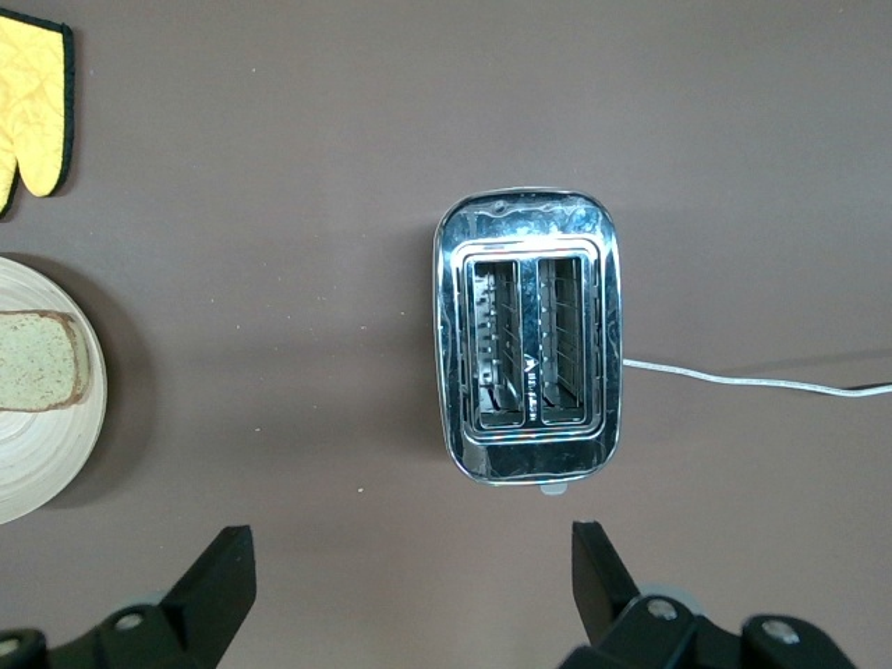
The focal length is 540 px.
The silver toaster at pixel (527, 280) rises 7.2 inches from the table.
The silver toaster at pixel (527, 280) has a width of 6.1 inches.
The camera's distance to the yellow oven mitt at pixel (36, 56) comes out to 22.7 inches.
